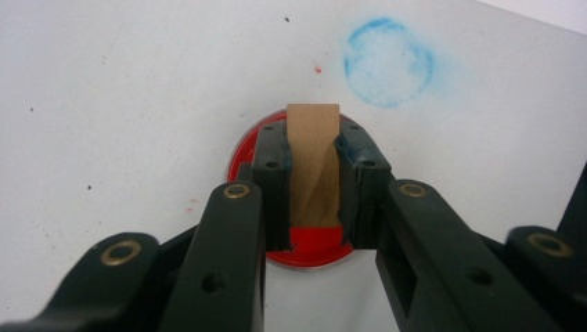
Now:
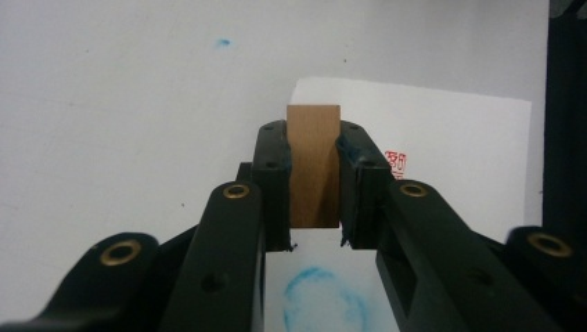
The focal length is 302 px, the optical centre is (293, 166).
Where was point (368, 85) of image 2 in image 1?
out of view
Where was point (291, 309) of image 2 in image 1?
[353, 55]
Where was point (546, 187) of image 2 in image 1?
out of view
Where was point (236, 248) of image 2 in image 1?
on the gripper
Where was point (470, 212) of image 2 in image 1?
out of view
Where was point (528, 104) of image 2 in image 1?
out of view
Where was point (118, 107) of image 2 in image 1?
out of view
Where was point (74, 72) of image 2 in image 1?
out of view
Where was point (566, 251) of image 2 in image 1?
on the gripper
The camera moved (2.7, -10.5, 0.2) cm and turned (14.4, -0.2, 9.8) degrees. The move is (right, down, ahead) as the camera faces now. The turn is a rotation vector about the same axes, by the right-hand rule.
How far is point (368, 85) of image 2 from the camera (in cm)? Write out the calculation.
In image 1: out of view, so can't triangulate
Depth by eye: about 20.7 cm
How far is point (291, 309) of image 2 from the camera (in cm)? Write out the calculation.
In image 1: (353, 55)
Lens distortion: small
Corrected for the turn = (353, 55) rotated by (-14.4, 0.2, -9.8) degrees = (338, 127)
Shift in y = 127 - 309 = -182 px
Pixels from centre = 127 - 166 = -39 px
Depth = (focal length * move down - pixels from centre * move ahead) / shift = (302 * (-10.5) - (-39) * 0.2) / (-182) = (-3171 - (-7.8)) / (-182) = -3163.2 / (-182) = 17.4 cm
